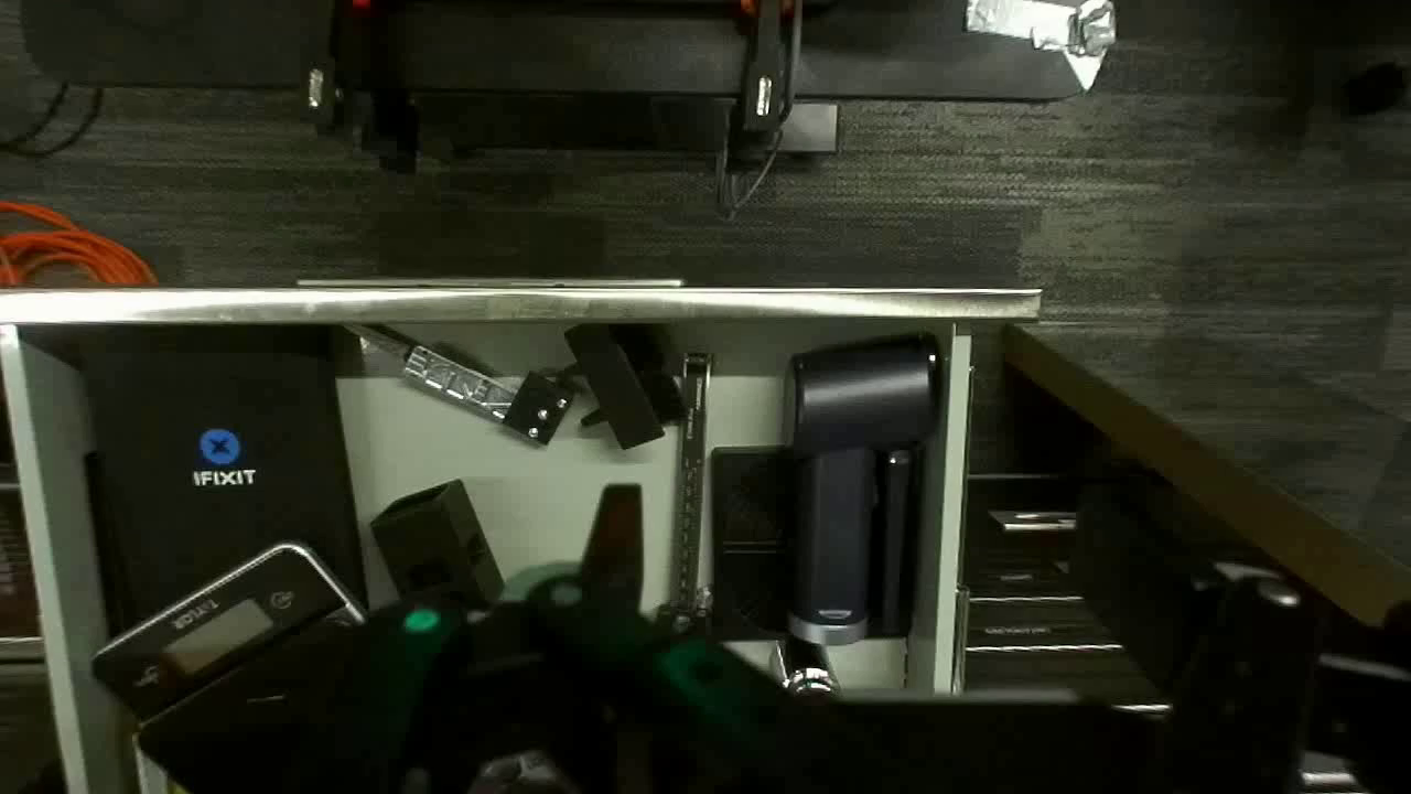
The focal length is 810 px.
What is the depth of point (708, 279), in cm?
128.2
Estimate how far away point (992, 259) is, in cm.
129.1
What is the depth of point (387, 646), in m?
0.101
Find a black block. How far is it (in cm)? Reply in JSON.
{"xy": [438, 547], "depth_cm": 45.9}
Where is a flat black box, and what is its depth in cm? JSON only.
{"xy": [222, 518], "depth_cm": 46.8}
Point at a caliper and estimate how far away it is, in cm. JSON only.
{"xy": [691, 486], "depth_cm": 50.0}
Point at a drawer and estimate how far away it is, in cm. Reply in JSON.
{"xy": [661, 306], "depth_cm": 41.4}
